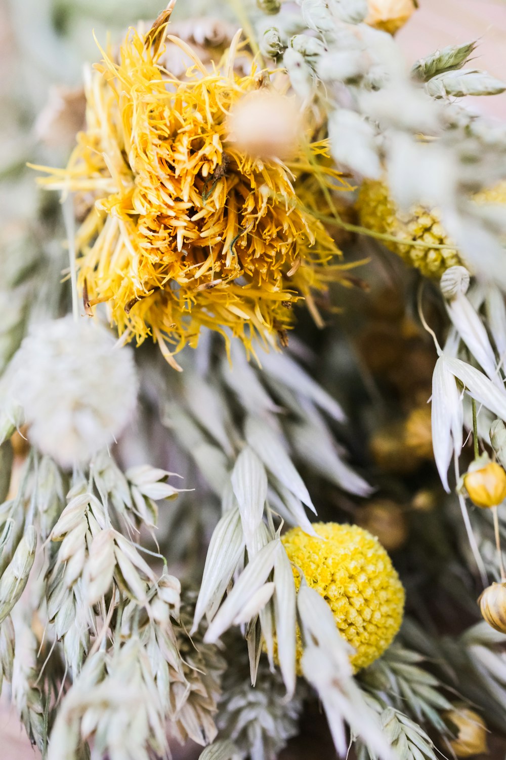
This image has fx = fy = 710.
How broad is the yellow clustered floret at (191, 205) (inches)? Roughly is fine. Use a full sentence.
From the image, the width of the yellow clustered floret at (191, 205) is estimated at 2 inches.
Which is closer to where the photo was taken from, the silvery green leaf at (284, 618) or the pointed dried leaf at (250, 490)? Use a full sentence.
Of the silvery green leaf at (284, 618) and the pointed dried leaf at (250, 490), the one in front from the camera's view is the silvery green leaf.
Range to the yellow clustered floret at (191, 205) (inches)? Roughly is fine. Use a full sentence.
The distance from the camera to the yellow clustered floret at (191, 205) comes out to 5 inches.
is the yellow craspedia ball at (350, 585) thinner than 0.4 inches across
No.
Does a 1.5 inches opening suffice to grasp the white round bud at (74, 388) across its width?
Yes.
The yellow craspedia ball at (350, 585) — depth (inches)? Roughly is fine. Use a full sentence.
The photo places the yellow craspedia ball at (350, 585) at a depth of 5 inches.
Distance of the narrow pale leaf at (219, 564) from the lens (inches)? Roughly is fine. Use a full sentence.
Looking through the camera, the narrow pale leaf at (219, 564) is about 5 inches away.
